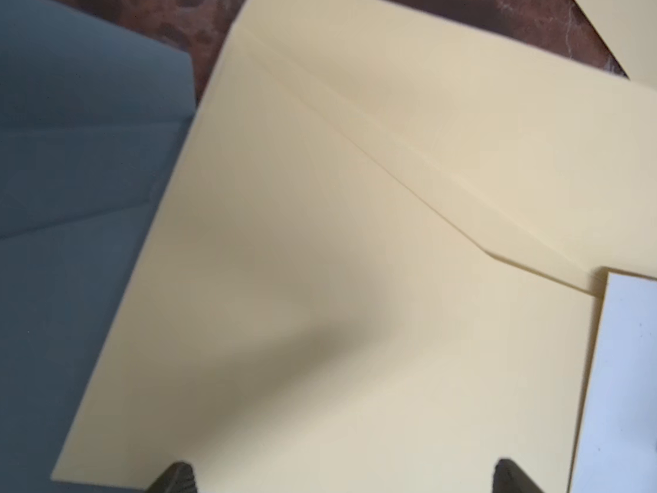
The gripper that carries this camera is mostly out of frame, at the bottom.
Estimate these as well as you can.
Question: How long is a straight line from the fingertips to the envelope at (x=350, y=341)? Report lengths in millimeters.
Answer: 38 mm.

